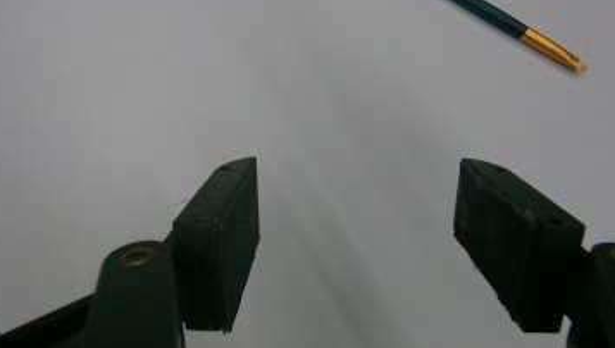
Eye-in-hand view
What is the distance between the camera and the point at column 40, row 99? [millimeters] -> 168
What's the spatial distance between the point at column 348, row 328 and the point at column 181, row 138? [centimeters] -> 11.0
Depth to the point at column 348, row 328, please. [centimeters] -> 16.0
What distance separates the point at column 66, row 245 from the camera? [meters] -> 0.157
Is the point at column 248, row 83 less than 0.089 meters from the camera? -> no
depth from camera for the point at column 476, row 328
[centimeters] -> 16.4
